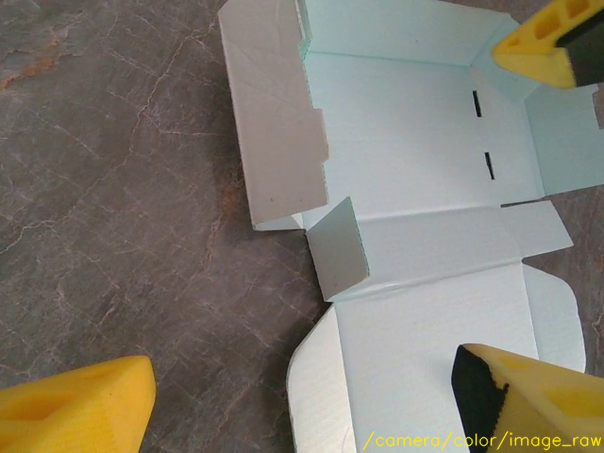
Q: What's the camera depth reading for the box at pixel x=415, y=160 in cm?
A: 23.1
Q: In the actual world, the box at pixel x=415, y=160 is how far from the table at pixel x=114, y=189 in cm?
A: 17.1
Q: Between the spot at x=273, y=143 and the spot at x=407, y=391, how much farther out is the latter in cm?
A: 4.9
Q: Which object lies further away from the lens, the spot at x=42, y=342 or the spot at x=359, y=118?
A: spot at x=359, y=118
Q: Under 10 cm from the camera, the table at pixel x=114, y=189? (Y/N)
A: N
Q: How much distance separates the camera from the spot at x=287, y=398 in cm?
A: 17.4
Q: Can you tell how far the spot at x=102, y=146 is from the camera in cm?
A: 16.3
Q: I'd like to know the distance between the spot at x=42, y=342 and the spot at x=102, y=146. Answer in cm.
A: 8.3
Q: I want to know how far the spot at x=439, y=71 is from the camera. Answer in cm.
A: 25.1
